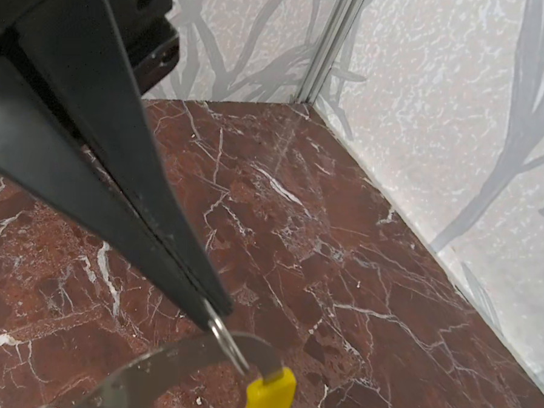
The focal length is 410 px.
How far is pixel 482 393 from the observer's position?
0.519m

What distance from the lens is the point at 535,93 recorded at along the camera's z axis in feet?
1.970

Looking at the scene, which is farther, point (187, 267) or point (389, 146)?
point (389, 146)

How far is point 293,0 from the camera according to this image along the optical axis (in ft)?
2.538

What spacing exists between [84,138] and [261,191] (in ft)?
1.754

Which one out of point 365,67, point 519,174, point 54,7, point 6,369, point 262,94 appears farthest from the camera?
point 262,94

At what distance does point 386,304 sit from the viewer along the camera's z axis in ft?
1.833

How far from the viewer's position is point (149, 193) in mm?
93

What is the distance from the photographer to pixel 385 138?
780mm

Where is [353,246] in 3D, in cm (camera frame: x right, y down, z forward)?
(10.6, 5.8, 61.4)

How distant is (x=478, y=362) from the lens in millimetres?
549

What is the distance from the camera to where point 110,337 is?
0.375 meters

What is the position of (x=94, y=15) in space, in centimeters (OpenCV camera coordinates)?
(-4.0, -3.9, 8.6)

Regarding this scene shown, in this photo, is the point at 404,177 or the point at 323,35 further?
the point at 323,35

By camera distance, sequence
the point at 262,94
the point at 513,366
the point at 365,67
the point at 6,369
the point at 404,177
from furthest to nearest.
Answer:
the point at 262,94
the point at 365,67
the point at 404,177
the point at 513,366
the point at 6,369

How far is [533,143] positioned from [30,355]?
0.633 m

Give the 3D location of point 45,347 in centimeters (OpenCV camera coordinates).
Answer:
(-21.1, 12.6, 34.2)

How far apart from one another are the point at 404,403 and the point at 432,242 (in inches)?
11.45

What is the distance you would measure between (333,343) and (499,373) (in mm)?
213

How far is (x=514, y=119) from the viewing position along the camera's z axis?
620 mm

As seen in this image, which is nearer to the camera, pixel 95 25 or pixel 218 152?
pixel 95 25

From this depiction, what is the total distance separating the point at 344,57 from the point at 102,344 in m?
0.684

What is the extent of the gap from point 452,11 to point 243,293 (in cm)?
49.7
